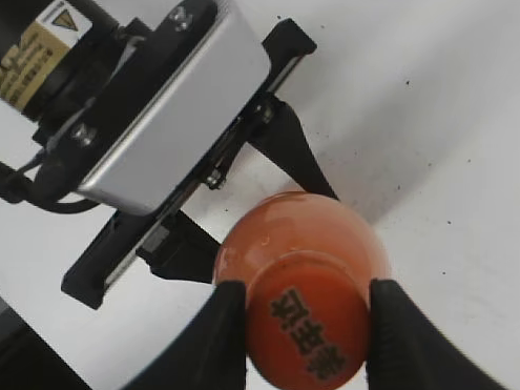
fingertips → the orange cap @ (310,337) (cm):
0.9
